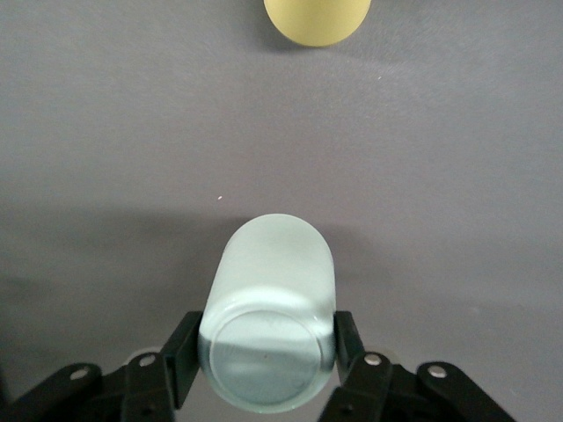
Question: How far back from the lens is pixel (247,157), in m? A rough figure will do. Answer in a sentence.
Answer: Along the camera's viewing axis, pixel (247,157) is 0.26 m out.

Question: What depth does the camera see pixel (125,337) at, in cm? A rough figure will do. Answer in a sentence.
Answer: In camera coordinates, pixel (125,337) has a depth of 29 cm.

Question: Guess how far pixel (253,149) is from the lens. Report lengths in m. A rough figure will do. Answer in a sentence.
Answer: The depth of pixel (253,149) is 0.26 m.

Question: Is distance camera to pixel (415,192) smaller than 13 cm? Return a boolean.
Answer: False

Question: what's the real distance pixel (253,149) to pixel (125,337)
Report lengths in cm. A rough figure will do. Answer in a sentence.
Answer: The Euclidean distance from pixel (253,149) to pixel (125,337) measures 20 cm.

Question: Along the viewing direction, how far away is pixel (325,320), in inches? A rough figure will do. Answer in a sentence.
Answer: The camera is separated from pixel (325,320) by 5 in.

